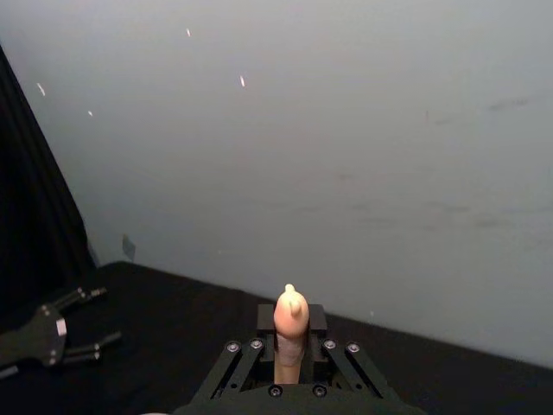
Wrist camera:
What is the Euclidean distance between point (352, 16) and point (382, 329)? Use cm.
39.3
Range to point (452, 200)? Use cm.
37.0
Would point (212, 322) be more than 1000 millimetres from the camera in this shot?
no
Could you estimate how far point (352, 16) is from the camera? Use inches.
14.1
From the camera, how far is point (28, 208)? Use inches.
35.3
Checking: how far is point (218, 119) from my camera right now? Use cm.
52.2
